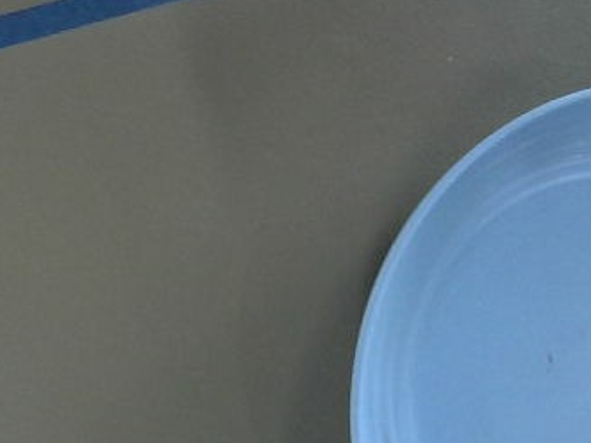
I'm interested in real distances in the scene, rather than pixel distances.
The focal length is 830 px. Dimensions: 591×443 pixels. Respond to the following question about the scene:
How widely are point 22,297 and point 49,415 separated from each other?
3.9cm

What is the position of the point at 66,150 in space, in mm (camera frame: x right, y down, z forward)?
(-73, -23, 259)

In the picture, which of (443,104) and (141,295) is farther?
(443,104)

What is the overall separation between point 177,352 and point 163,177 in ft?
0.190

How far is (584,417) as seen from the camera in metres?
0.299

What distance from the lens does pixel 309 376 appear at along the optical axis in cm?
28.6

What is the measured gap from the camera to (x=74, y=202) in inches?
10.26

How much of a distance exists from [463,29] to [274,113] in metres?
0.073

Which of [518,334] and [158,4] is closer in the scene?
[158,4]

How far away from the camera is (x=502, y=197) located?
284mm

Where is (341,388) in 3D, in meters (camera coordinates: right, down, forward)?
(0.015, 0.057, 0.289)

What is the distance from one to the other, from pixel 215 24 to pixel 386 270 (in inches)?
3.81

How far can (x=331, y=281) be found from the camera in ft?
0.938

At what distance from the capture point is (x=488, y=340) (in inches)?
11.40

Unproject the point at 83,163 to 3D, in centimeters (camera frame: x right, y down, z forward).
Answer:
(-6.8, -1.9, 26.1)

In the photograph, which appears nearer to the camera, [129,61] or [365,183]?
[129,61]

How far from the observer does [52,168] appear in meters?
0.258

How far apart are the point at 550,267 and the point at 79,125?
0.539 feet

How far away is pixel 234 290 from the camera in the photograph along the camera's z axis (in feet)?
0.907

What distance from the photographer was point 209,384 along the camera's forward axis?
276 millimetres

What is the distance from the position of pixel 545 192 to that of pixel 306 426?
11.2cm
